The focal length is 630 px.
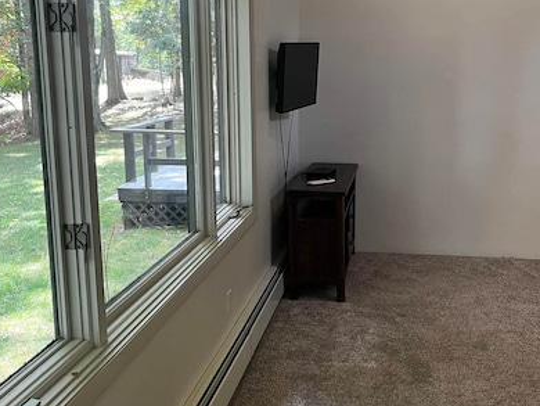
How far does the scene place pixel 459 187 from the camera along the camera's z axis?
4.57m

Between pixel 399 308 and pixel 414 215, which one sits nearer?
pixel 399 308

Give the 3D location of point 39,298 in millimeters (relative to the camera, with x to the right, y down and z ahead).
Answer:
(-590, 246, 1678)

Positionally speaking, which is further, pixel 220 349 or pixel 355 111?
pixel 355 111

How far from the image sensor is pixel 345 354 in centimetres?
320

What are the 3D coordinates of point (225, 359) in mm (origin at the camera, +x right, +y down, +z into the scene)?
(-192, 678, 2763)

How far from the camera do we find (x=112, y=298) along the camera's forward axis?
203cm

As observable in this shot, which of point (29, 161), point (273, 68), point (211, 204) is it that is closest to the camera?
point (29, 161)

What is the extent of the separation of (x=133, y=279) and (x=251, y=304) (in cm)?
120

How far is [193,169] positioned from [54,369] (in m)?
1.27

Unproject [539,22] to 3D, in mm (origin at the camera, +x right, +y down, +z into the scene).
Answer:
(1856, -1242, 4205)

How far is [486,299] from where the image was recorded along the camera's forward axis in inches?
152

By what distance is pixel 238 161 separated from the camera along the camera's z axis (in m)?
3.36

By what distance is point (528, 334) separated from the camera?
11.0 feet

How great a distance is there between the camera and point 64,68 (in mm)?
1670

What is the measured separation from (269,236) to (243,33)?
1.25 m

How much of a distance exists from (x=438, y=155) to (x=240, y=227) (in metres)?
2.05

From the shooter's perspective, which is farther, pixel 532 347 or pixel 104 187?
pixel 532 347

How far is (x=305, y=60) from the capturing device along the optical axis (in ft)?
13.0

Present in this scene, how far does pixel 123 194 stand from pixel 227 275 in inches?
37.0

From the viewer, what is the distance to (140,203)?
7.56 feet

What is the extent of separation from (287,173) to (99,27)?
2.53 m

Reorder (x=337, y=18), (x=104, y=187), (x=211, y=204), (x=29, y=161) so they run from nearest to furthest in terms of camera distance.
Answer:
(x=29, y=161)
(x=104, y=187)
(x=211, y=204)
(x=337, y=18)
